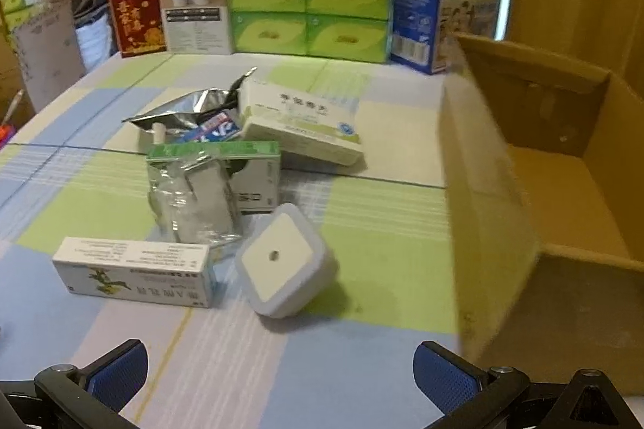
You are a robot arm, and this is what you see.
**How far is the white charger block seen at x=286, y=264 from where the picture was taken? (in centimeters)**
26.7 centimeters

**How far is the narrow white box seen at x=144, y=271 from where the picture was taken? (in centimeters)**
27.7 centimeters

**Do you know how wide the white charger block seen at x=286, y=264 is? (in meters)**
0.067 meters

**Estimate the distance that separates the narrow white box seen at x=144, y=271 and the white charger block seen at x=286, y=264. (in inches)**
4.0 inches

